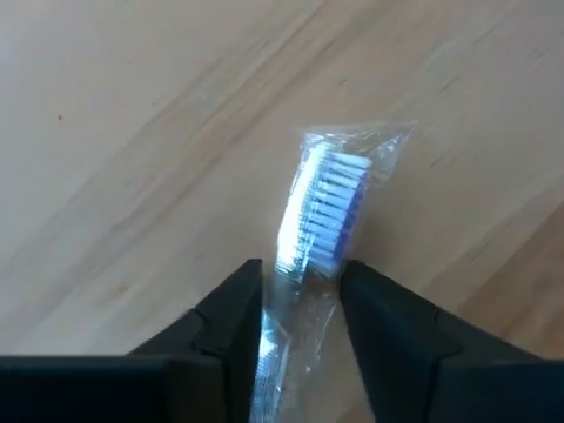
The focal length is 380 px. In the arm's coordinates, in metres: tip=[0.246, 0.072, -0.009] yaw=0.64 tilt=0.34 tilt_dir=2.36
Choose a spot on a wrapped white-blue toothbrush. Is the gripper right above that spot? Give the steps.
Wrapped white-blue toothbrush: pixel (329, 201)
Where the gripper would land: (302, 281)
Offset right in the picture ≈ 0.005 m
Offset up in the picture ≈ 0.022 m
Picture right, in the arm's axes = (cos(yaw), sin(yaw)) = (cos(0.64), sin(0.64)) = (0.802, 0.597)
Picture up, in the arm's axes = (-sin(yaw), cos(yaw)) = (-0.597, 0.802)
Move = offset right × picture right + offset up × picture up = 0.005 × (0.802, 0.597) + 0.022 × (-0.597, 0.802) = (-0.009, 0.021) m
Goal = tip + move = (0.246, 0.072) + (-0.009, 0.021) = (0.237, 0.093) m
Length of the move = √((-0.009)² + 0.021²) = 0.023 m
Lined up (within 0.02 m)? 0.023 ≥ 0.02, so no
